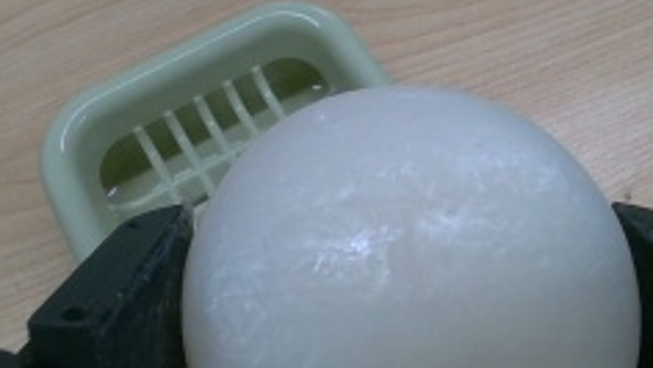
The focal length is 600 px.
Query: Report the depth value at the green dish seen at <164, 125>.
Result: 15.7 cm.
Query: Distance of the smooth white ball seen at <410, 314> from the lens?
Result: 6.9 cm.
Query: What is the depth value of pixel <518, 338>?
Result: 7.0 cm.
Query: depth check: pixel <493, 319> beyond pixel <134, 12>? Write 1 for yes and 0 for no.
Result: 0
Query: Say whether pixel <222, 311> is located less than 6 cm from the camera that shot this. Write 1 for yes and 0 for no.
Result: 0
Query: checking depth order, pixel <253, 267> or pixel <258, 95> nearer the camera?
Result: Pixel <253, 267>.
